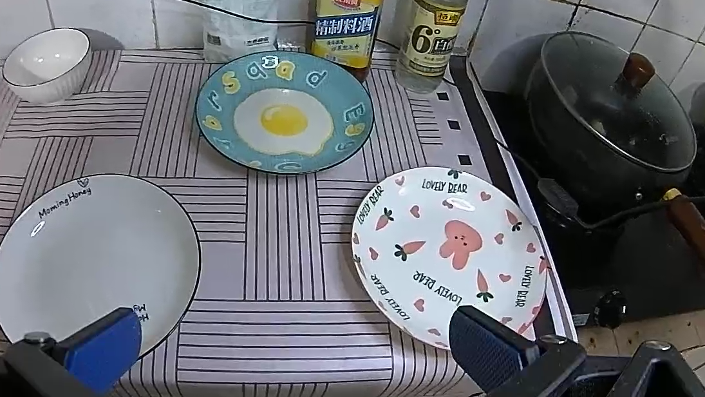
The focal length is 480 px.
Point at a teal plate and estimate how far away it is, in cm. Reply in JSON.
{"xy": [284, 111], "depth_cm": 54.8}
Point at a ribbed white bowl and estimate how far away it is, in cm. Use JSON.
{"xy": [51, 55], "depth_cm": 55.3}
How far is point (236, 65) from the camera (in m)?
0.557
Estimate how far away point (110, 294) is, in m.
0.399
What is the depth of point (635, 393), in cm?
6.2
